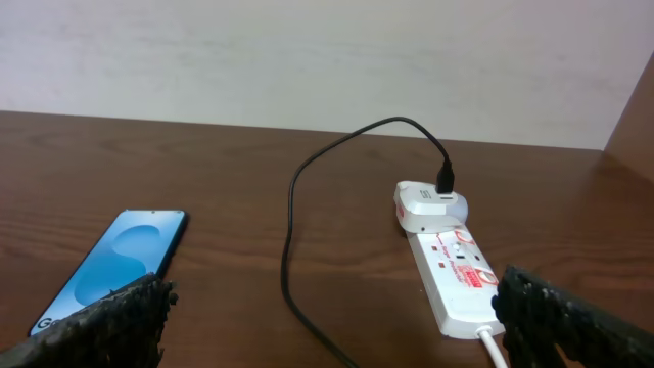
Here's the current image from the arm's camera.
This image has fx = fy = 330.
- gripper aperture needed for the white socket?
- approx. 6.2 cm
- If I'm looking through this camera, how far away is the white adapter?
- approx. 33.0 cm
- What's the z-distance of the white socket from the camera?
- approx. 30.1 cm
